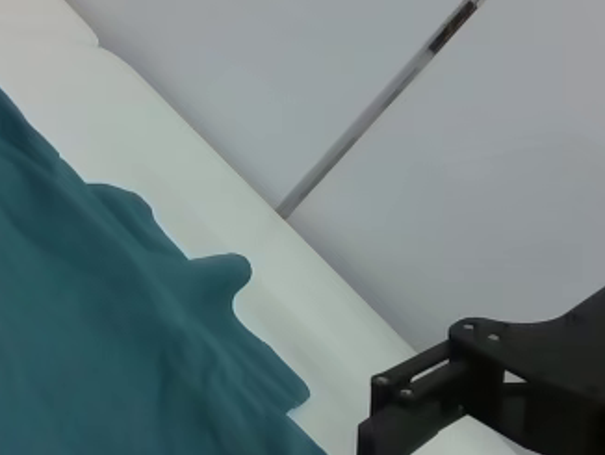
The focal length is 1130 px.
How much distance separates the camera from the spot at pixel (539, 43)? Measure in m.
0.788
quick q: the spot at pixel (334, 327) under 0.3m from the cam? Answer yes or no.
no
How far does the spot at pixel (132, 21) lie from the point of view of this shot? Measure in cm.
87.9
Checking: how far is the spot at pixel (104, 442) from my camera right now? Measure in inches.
16.2
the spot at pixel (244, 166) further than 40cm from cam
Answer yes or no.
yes
